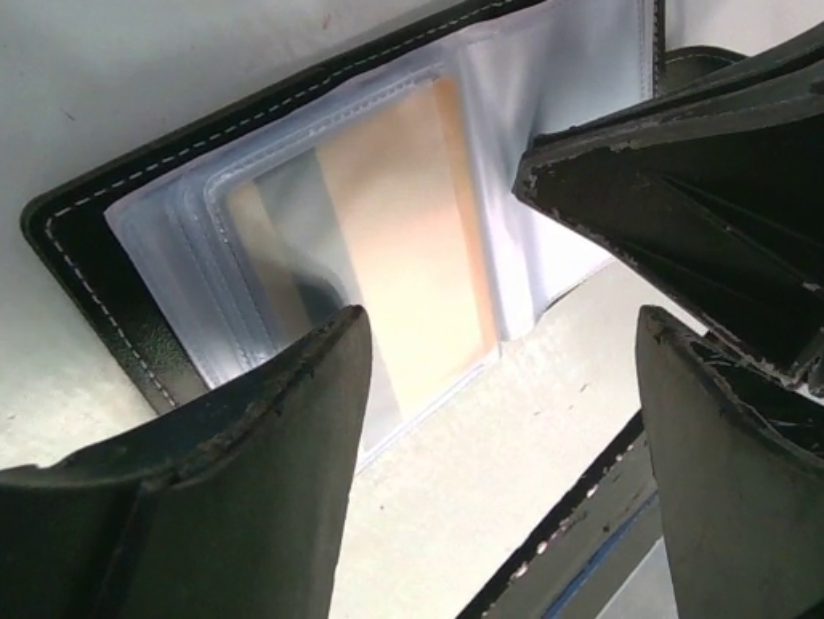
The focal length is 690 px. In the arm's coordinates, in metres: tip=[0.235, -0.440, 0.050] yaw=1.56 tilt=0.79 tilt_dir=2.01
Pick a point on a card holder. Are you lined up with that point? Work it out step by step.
Card holder: at (318, 202)
Going straight down, the gripper lands at: (416, 259)
Gap right in the image ≈ -0.023 m
Gap up in the image ≈ 0.026 m
Image right, in the arm's axes = (cos(yaw), sin(yaw)) = (cos(1.56), sin(1.56)) = (0.011, 1.000)
Image up, in the arm's axes = (-sin(yaw), cos(yaw)) = (-1.000, 0.011)
Move = gap right × image right + gap up × image up = -0.023 × (0.011, 1.000) + 0.026 × (-1.000, 0.011) = (-0.026, -0.023) m
Target = tip + move = (0.235, -0.440) + (-0.026, -0.023) = (0.209, -0.463) m
Distance to move = √((-0.026)² + (-0.023)²) = 0.035 m
Lined up (within 0.02 m)? 0.035 ≥ 0.02, so no
